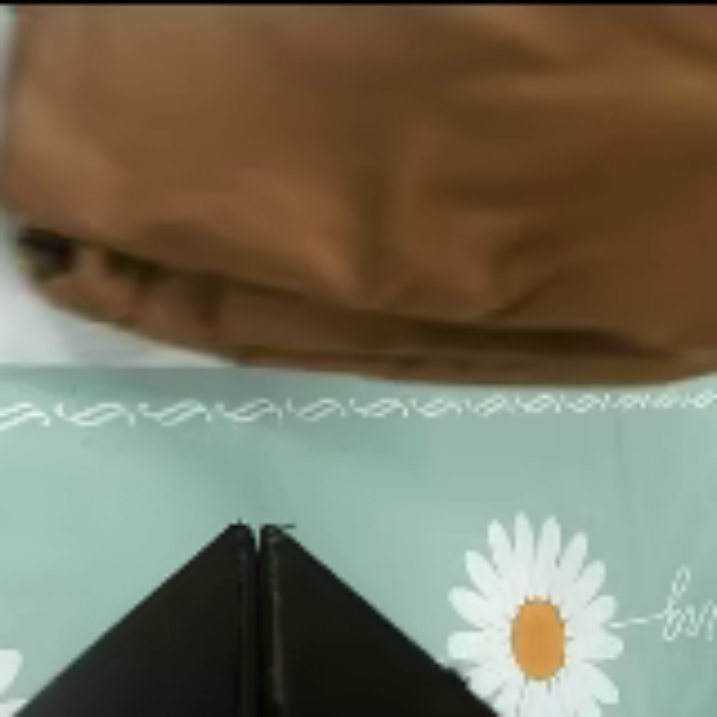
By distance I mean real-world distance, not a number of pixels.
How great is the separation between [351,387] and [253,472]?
0.066 m

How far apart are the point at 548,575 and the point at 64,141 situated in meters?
0.305

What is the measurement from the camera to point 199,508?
415mm

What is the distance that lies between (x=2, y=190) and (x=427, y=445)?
8.67 inches

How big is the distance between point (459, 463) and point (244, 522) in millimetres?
122

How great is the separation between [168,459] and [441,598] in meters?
0.148

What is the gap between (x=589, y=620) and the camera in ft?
1.763

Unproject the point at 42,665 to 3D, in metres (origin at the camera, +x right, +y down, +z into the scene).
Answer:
(-0.110, 0.107, 0.365)

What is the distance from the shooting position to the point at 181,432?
417 mm

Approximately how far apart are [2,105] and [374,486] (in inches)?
8.60

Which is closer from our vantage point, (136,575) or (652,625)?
(136,575)

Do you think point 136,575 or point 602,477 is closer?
point 136,575

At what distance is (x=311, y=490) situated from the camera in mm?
450

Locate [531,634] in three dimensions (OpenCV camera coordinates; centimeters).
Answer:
(8.1, 13.0, 51.1)

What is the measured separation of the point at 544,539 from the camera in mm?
528

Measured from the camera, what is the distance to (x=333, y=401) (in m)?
0.466

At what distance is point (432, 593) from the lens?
0.479 metres

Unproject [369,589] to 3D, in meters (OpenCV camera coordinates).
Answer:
(0.005, 0.098, 0.457)

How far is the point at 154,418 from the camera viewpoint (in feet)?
1.349

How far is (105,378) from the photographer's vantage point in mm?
402
